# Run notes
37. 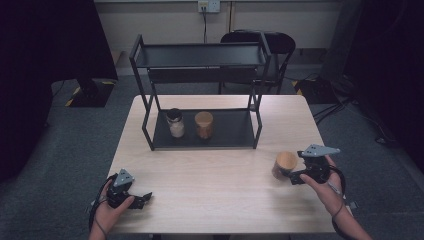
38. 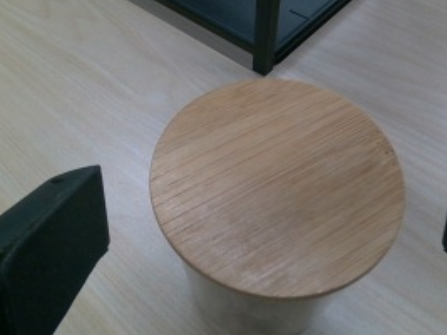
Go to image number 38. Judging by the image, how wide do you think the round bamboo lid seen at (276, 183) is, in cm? Roughly 6.5 centimetres.
